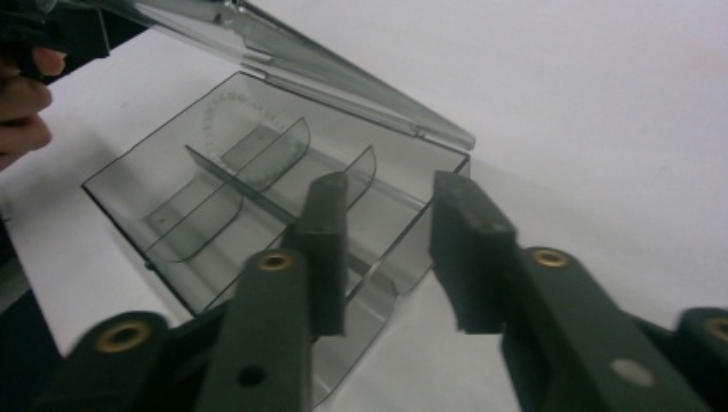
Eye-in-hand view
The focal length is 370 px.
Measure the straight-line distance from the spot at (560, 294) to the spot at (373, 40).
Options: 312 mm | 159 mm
312 mm
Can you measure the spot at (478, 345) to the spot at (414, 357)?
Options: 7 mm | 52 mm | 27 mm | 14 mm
27 mm
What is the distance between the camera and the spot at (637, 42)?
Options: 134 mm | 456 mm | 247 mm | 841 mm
247 mm
